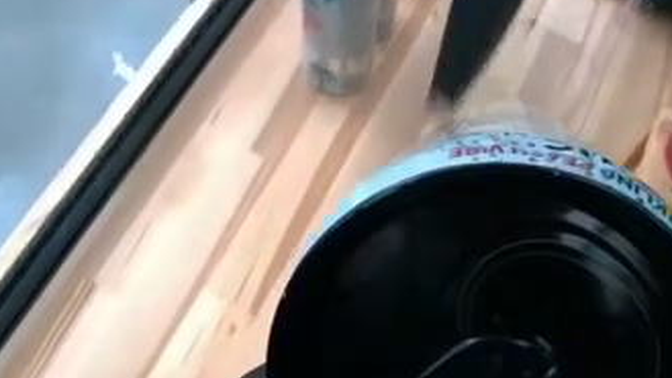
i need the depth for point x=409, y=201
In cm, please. 7.5 cm
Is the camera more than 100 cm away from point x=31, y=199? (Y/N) Y
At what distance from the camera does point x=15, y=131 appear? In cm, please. 153.9 cm
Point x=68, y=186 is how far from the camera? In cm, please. 51.2 cm
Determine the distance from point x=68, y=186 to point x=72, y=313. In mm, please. 94 mm
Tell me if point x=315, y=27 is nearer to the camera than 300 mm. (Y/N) N
